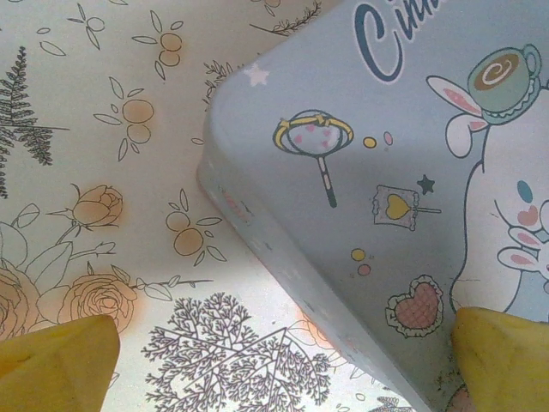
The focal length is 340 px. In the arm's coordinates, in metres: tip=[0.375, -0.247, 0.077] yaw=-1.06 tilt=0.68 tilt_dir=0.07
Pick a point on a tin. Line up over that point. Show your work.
Tin: at (360, 172)
Where the gripper would land: (239, 303)
Offset right in the picture ≈ 0.016 m
Offset up in the picture ≈ 0.041 m
Picture right, in the arm's axes = (cos(yaw), sin(yaw)) = (cos(-1.06), sin(-1.06)) = (0.489, -0.872)
Picture up, in the arm's axes = (-sin(yaw), cos(yaw)) = (0.872, 0.489)
Move = offset right × picture right + offset up × picture up = 0.016 × (0.489, -0.872) + 0.041 × (0.872, 0.489) = (0.044, 0.006) m
New position = tip + move = (0.375, -0.247) + (0.044, 0.006) = (0.419, -0.241) m
Length of the move = √(0.044² + 0.006²) = 0.044 m
Already lined up (within 0.02 m)? 0.044 ≥ 0.02, so no
